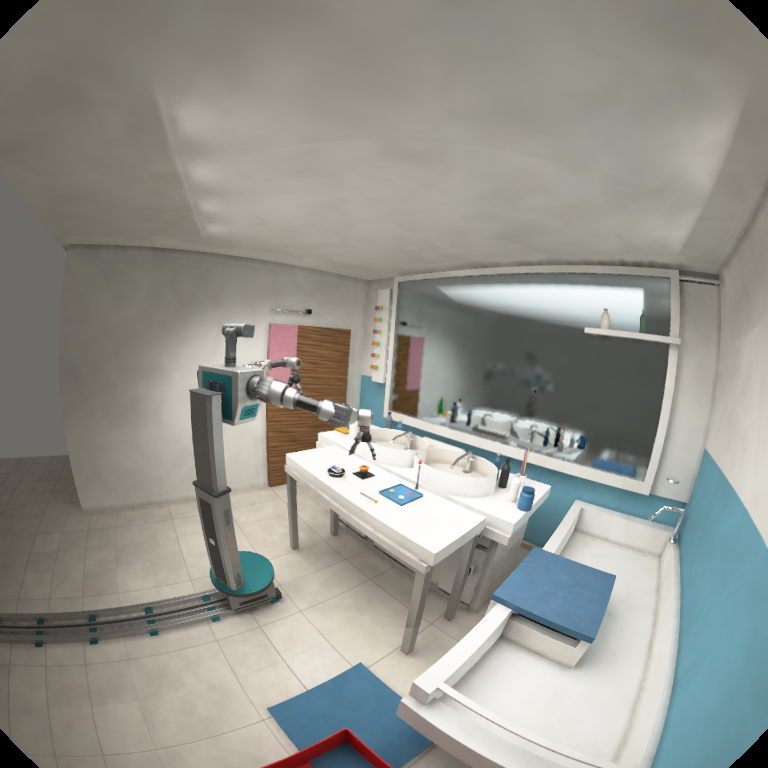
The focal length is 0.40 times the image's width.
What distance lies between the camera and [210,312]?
8.671 feet

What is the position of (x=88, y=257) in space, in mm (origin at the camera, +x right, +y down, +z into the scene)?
(-2603, -1114, 1687)

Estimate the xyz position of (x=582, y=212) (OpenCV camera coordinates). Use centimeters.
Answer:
(103.0, -89.0, 121.2)

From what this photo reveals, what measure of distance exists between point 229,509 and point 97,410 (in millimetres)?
1928

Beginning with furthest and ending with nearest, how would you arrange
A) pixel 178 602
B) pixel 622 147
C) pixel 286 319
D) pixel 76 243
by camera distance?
pixel 286 319 > pixel 76 243 > pixel 178 602 > pixel 622 147

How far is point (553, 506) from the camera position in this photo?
7.406 feet

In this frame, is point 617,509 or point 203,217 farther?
point 617,509

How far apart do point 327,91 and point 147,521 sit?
3330 millimetres

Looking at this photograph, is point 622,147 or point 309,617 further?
point 309,617

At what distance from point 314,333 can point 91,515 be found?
3164 millimetres

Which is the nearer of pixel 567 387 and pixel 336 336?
pixel 567 387

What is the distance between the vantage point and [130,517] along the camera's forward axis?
81.73 inches

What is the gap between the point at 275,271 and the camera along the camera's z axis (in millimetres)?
3034

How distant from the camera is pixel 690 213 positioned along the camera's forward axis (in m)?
0.781

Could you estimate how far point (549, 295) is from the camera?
7.146ft

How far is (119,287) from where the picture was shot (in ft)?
6.466

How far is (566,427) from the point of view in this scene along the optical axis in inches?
83.64

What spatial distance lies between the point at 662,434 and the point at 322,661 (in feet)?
8.516

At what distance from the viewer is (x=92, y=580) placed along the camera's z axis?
1.195 m

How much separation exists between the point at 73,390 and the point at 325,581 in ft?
8.928

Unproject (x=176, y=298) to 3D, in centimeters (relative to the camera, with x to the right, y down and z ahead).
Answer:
(-193.7, -79.8, 238.2)

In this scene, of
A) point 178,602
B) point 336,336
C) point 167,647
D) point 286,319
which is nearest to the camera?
point 167,647

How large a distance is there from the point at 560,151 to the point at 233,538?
2.348m
